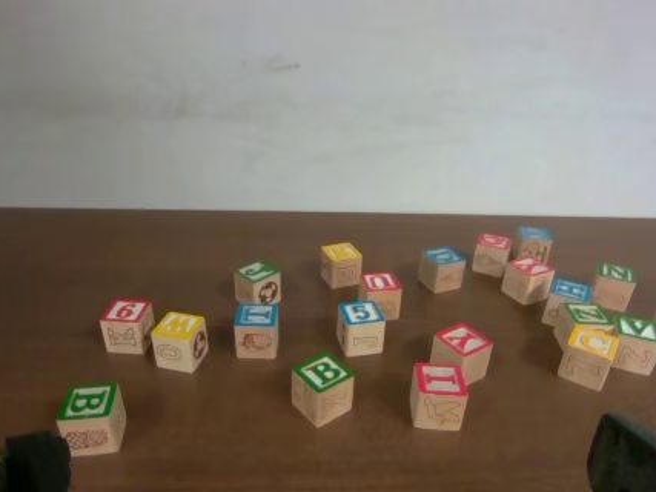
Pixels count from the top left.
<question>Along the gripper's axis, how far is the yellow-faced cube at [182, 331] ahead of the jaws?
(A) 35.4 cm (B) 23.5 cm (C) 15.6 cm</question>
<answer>(B) 23.5 cm</answer>
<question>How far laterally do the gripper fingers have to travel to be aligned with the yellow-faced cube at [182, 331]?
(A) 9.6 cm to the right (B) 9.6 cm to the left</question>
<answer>(B) 9.6 cm to the left</answer>
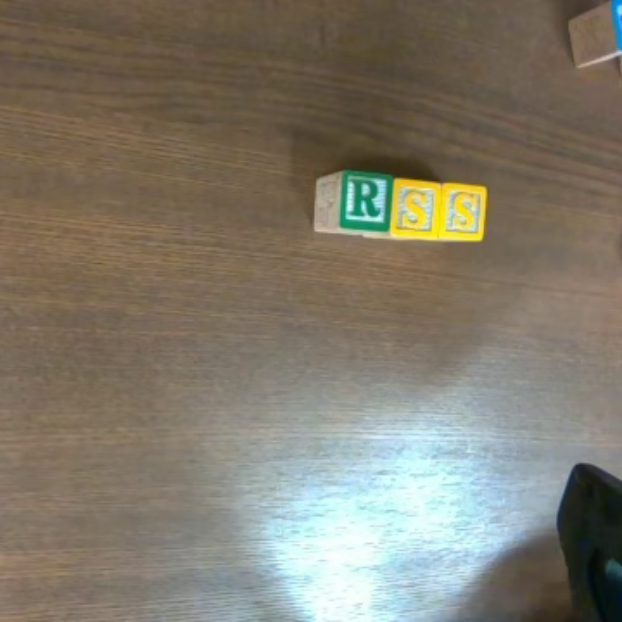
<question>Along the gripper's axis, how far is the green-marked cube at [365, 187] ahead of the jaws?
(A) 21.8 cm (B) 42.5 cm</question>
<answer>(A) 21.8 cm</answer>
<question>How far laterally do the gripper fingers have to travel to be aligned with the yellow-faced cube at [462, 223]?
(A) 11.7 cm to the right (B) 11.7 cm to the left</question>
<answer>(A) 11.7 cm to the right</answer>
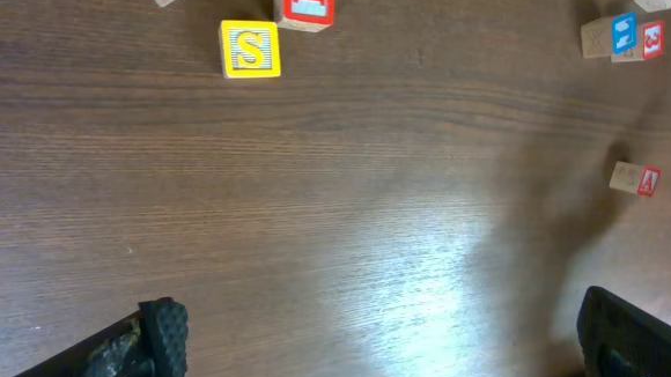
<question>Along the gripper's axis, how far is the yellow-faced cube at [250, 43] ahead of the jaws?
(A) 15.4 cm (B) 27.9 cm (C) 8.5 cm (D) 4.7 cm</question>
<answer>(A) 15.4 cm</answer>
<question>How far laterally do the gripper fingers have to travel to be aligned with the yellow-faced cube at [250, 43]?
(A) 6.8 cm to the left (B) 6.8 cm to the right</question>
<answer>(A) 6.8 cm to the left</answer>
